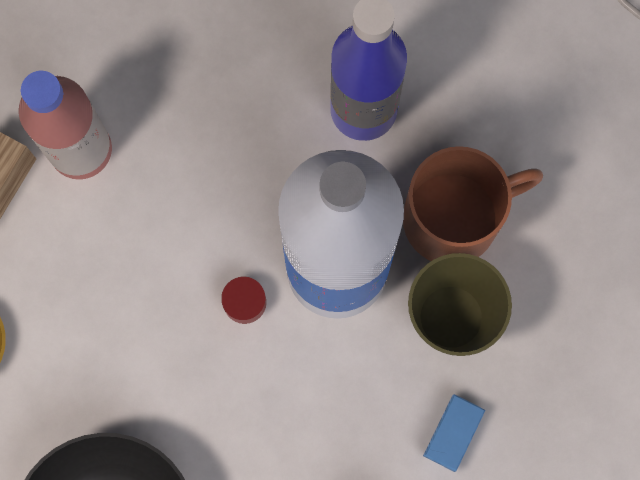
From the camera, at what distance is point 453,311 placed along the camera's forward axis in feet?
3.80

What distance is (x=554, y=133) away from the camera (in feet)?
3.92

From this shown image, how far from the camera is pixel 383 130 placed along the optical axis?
3.865 ft

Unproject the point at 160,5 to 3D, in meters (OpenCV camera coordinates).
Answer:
(-0.144, -0.212, 1.217)

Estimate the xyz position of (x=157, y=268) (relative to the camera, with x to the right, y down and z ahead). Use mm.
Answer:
(-141, 25, 1170)

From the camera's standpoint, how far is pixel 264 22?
1.21 meters

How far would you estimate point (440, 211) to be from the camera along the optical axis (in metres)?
1.18

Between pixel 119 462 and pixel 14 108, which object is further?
pixel 14 108

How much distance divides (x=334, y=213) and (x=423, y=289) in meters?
0.26

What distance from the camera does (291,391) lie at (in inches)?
45.25

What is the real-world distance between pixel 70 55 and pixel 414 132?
1.038 feet

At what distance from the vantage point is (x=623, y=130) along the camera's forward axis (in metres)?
1.19

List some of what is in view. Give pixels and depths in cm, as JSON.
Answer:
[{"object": "bottle", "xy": [367, 72], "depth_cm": 103.4}, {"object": "cylinder", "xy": [243, 300], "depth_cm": 114.2}]

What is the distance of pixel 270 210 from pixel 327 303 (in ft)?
0.44

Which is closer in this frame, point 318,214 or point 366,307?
point 318,214

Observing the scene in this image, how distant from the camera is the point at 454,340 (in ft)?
3.79

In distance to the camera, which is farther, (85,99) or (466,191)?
(466,191)

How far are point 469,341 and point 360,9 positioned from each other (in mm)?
327
